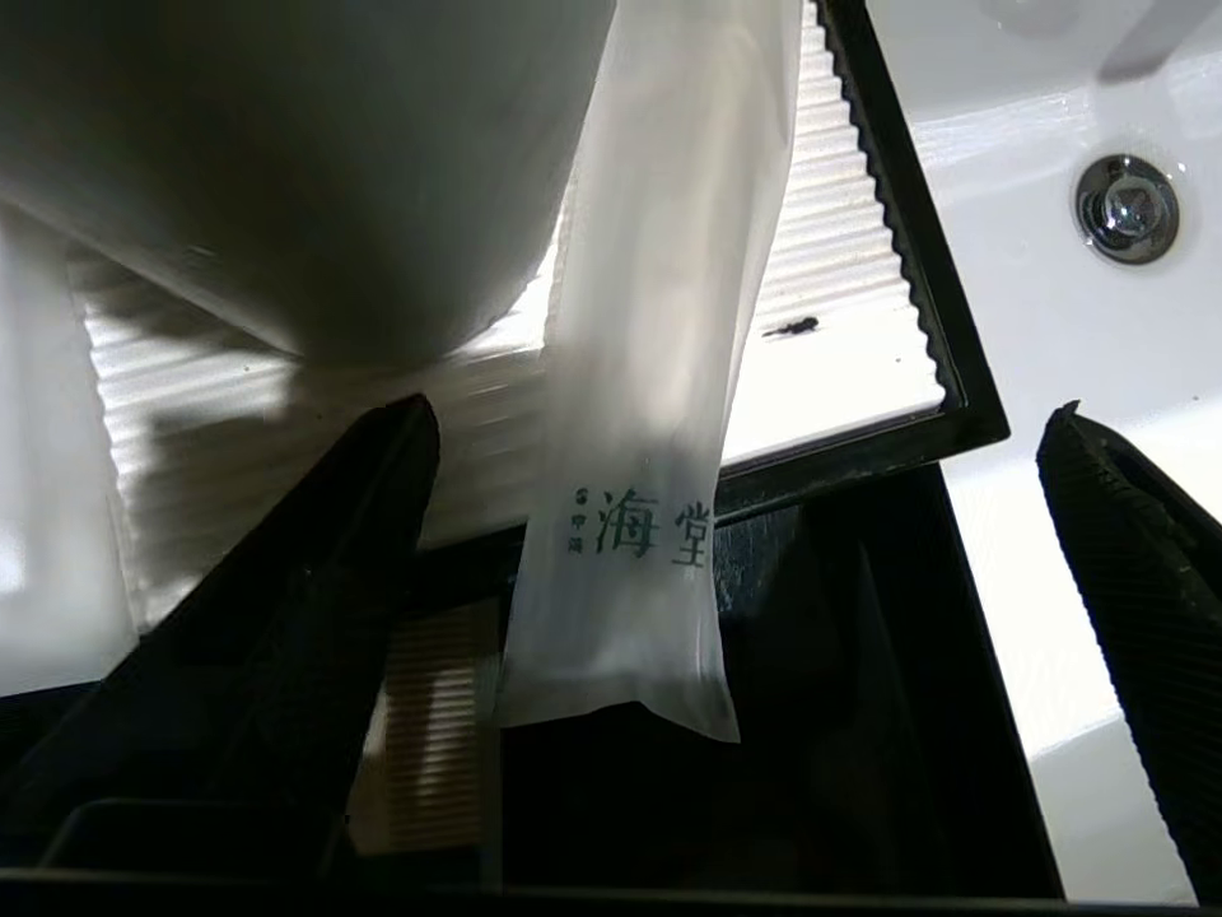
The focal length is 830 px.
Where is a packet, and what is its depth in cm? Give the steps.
Location: (646, 420)
Edges: (543, 354), (737, 372)
Size in the image = √((737 − 543)² + (372 − 354)²) = 195 px
Actual size ≈ 3.0 cm
Depth = focal length × actual size / size in the image = 830 × 3.0 / 195 = 12.8 cm
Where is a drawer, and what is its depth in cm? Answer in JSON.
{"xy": [875, 664], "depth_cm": 18.8}
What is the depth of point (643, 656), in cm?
11.6
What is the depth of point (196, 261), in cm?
8.0
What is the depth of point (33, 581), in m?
0.113
